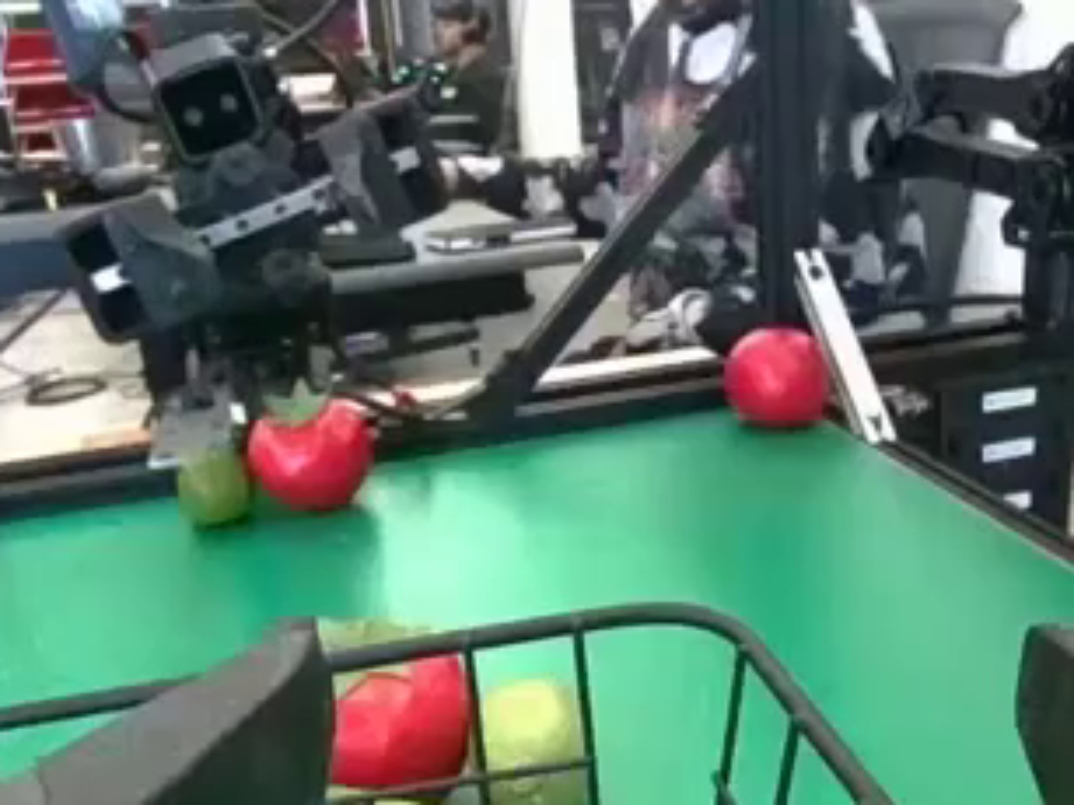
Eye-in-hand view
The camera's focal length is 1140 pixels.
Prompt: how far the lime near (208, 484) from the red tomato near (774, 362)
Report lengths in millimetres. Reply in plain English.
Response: Between the lime near (208, 484) and the red tomato near (774, 362), the distance is 369 mm.

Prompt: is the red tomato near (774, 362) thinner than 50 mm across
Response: No

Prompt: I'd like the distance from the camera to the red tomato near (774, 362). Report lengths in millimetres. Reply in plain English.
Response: The camera is separated from the red tomato near (774, 362) by 753 mm.

